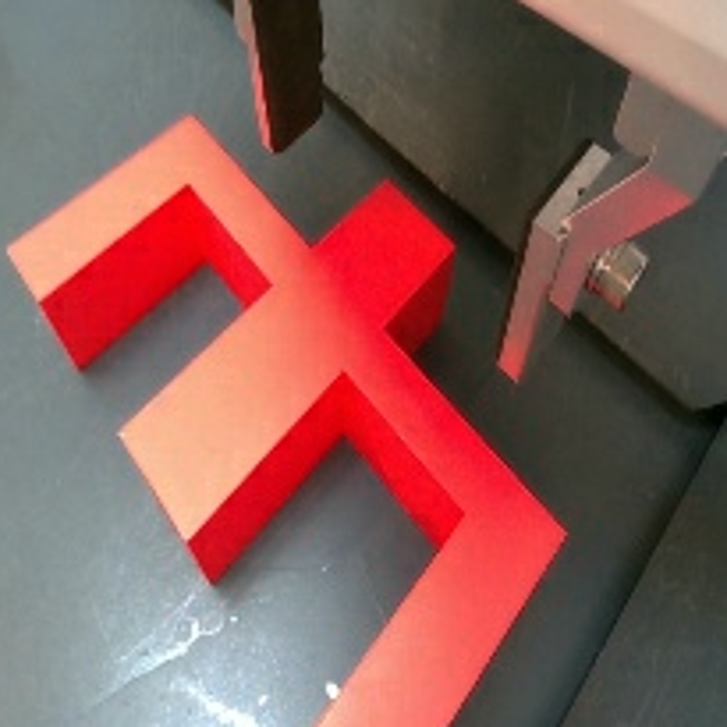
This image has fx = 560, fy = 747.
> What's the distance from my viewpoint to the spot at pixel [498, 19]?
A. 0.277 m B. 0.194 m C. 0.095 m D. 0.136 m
B. 0.194 m
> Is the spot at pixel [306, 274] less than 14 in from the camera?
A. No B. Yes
B. Yes
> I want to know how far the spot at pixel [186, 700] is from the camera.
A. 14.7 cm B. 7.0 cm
A. 14.7 cm
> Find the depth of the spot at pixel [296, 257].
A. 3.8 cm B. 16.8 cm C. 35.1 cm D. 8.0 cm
B. 16.8 cm
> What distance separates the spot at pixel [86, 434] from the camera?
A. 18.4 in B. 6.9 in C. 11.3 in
B. 6.9 in
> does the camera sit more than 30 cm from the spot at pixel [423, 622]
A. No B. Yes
A. No
